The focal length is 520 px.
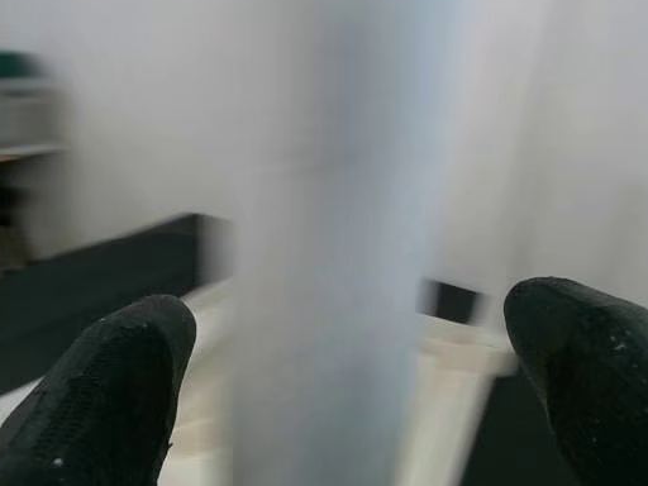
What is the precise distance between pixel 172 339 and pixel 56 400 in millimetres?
26

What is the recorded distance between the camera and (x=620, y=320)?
2.87 inches

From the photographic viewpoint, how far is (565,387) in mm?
80

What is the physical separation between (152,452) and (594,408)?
65 mm

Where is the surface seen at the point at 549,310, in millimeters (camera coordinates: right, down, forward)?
(38, 11, 88)

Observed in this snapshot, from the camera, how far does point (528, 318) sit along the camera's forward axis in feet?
0.308

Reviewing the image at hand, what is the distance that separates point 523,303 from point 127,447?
2.81 inches

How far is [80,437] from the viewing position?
6.1 cm

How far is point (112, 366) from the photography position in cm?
7.0

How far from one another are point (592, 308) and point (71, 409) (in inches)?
2.92

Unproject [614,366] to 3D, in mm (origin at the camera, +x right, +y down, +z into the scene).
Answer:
(39, 17, 70)

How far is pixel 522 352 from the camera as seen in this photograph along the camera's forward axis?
0.097 metres

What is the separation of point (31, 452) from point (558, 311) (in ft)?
0.255

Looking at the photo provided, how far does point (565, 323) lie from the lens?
0.082 meters

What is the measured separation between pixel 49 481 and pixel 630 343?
74 millimetres

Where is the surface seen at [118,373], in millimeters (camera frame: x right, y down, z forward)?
(-28, 18, 70)

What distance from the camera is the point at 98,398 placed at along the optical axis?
0.065 metres

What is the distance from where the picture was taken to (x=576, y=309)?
0.267 feet
